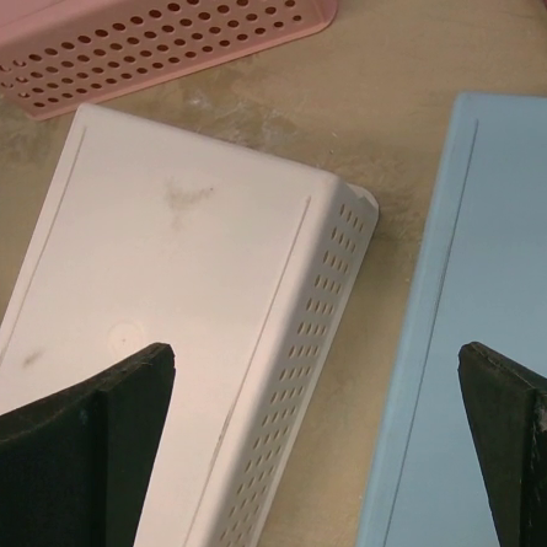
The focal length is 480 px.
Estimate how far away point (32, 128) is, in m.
0.432
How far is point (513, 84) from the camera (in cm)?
32.3
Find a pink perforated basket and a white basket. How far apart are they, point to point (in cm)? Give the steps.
Pink perforated basket: at (145, 38), depth ≈ 35.2 cm
White basket: at (170, 263), depth ≈ 28.6 cm
Difference in the image plane ≈ 17.6 cm
Depth difference = 35.2 - 28.6 = 6.6 cm
Total distance = √(difference in the image plane² + depth difference²) = √(17.6² + 6.6²) = 18.8 cm
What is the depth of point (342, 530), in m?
0.331
